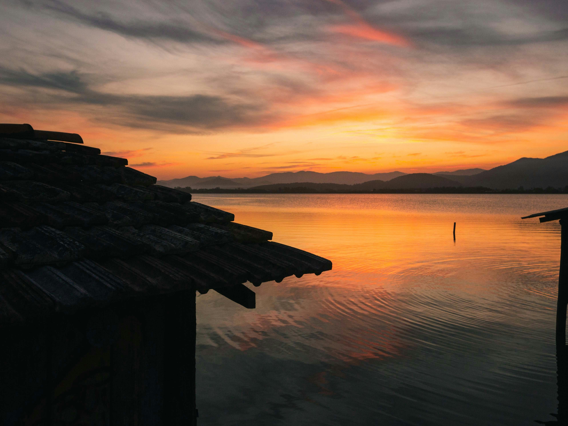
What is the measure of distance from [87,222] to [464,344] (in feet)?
41.6

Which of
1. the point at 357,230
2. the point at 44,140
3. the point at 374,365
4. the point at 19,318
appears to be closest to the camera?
the point at 19,318

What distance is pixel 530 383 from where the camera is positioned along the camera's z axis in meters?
10.5

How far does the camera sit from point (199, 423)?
29.4ft

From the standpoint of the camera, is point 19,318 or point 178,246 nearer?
point 19,318

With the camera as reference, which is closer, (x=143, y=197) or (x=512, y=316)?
(x=143, y=197)

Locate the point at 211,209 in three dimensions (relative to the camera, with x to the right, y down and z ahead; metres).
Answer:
(-0.81, -0.03, 4.83)

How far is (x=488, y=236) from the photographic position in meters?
47.0

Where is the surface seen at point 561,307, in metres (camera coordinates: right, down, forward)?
(8.97, 3.06, 13.25)

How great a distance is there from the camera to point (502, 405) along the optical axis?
366 inches

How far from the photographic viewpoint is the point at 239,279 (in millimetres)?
3334

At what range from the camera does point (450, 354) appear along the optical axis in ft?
40.2

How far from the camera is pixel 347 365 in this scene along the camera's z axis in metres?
11.9

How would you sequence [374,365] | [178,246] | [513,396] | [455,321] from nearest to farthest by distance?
[178,246] → [513,396] → [374,365] → [455,321]

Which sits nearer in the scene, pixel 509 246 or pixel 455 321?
pixel 455 321

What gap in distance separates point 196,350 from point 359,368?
4.88 m

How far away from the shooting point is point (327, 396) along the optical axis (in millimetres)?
10129

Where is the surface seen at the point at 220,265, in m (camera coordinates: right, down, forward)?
(-0.51, 0.42, 3.41)

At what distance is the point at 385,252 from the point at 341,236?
11.9 meters

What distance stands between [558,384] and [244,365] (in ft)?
27.1

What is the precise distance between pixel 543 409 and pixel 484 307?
8.71m

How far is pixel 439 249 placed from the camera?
37356mm

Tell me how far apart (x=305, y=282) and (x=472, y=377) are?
41.4ft
